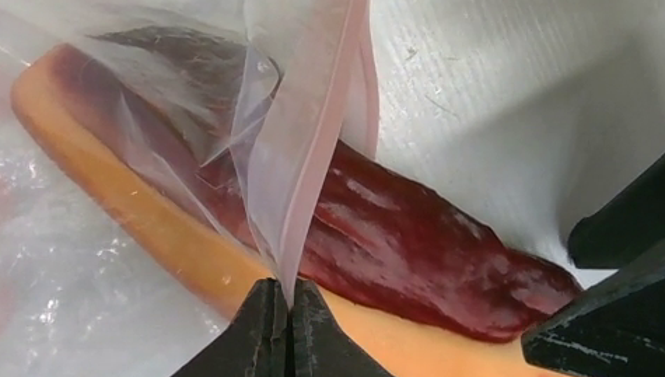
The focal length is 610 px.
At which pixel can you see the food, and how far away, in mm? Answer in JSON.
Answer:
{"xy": [398, 241], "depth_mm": 231}

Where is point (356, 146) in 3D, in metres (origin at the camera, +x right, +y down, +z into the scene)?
(0.008, -0.017, 0.250)

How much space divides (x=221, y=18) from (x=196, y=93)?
0.040 m

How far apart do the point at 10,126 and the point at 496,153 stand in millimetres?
202

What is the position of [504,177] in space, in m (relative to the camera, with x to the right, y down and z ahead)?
(0.071, -0.004, 0.257)

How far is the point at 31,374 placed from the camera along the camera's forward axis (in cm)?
24.3

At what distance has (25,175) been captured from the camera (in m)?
0.234

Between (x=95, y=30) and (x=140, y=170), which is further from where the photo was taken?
(x=95, y=30)

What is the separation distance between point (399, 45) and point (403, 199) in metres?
0.065

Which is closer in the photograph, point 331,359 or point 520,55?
point 331,359

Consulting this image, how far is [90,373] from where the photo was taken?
246 millimetres

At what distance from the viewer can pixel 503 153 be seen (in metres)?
0.257

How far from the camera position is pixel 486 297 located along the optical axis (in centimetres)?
23.7

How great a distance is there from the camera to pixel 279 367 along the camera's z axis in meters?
0.095

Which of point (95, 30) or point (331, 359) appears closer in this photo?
point (331, 359)

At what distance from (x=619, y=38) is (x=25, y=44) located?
242 millimetres

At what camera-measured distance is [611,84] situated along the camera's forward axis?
0.838 feet

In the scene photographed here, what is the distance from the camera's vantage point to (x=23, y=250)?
0.775ft
